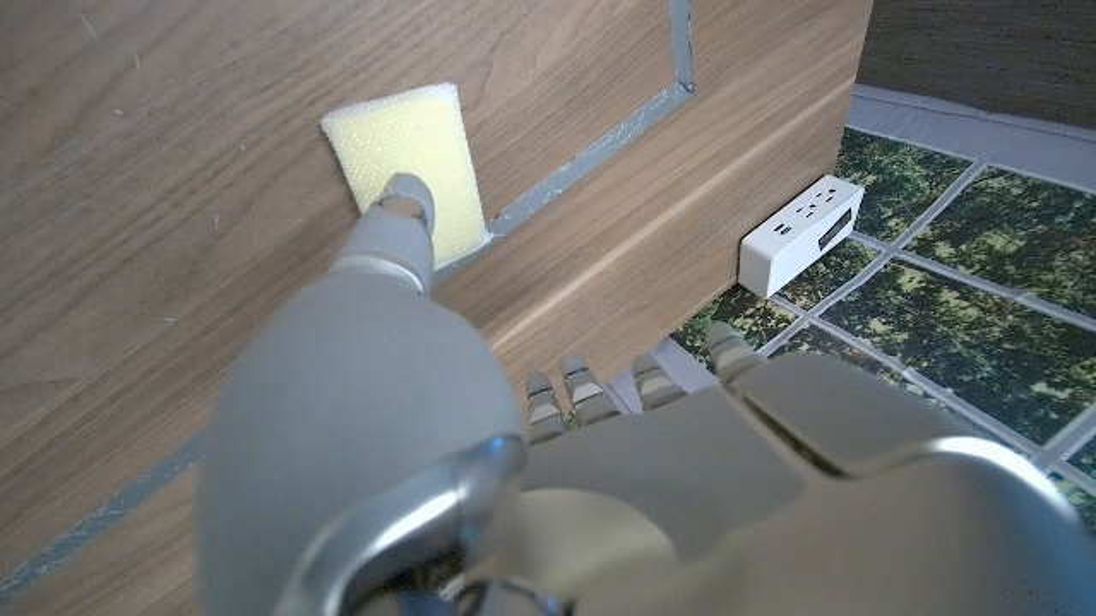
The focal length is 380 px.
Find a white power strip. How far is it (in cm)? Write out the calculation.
Position in the image: (800, 231)
Edges: (781, 209), (820, 257)
Size in the image = √((820 − 781)² + (257 − 209)²) = 62 px
Real size ≈ 7.7 cm
Distance = focal length × real size ÷ size in the image = 380 × 7.7 ÷ 62 = 47.2 cm
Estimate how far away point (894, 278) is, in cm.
44.1
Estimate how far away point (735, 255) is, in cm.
47.7
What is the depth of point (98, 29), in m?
0.160
